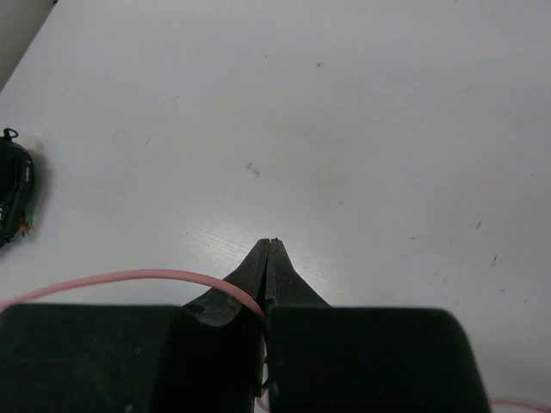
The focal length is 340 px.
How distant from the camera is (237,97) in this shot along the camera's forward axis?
1.548 feet

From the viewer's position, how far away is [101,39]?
0.590 metres

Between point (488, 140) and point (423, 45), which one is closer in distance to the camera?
point (488, 140)

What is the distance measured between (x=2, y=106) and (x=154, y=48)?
316 millimetres

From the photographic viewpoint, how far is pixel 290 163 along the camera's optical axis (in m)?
0.419

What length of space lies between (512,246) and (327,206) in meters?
0.189

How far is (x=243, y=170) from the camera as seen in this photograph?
1.424 feet

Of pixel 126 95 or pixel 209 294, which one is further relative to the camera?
pixel 126 95

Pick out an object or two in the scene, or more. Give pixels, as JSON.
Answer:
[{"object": "thin pink cable", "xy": [113, 277]}]

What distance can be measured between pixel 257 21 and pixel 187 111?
6.84 inches

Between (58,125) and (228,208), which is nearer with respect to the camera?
(228,208)

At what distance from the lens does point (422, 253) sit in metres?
0.349

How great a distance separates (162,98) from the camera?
1.668ft

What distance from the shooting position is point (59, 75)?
591mm

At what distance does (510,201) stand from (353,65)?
0.807ft

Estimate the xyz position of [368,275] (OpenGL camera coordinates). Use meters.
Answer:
(0.090, -0.076, -0.356)

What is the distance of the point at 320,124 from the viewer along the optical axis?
42.4cm

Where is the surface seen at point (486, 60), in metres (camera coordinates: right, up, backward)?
(0.239, 0.168, -0.392)
